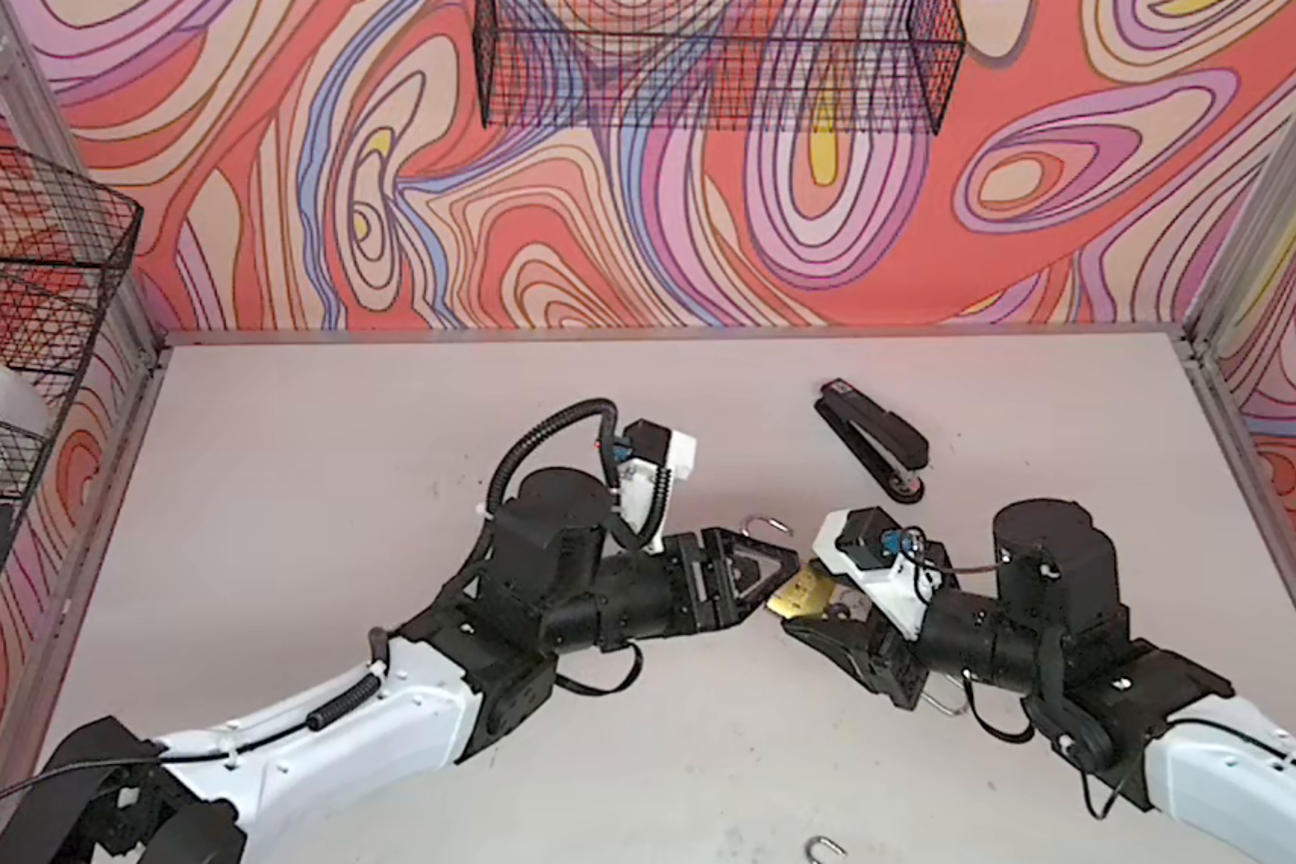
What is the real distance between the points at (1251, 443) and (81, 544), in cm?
123.4
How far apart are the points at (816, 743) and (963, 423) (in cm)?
39.7
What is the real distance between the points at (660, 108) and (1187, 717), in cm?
74.2
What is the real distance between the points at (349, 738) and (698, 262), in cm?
78.8
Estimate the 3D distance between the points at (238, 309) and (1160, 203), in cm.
101.1
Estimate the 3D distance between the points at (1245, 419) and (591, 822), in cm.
86.0
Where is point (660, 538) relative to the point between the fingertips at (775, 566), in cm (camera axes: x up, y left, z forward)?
2.5, 8.4, -6.5
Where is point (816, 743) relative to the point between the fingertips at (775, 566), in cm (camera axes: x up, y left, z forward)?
-16.5, -5.3, 13.9
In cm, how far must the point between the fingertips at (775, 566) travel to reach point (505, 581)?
22.5
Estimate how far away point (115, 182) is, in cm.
111.0
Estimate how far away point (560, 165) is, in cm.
112.6
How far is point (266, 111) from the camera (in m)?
1.07
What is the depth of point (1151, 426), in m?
1.16
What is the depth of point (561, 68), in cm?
104.8
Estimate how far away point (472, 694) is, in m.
0.60
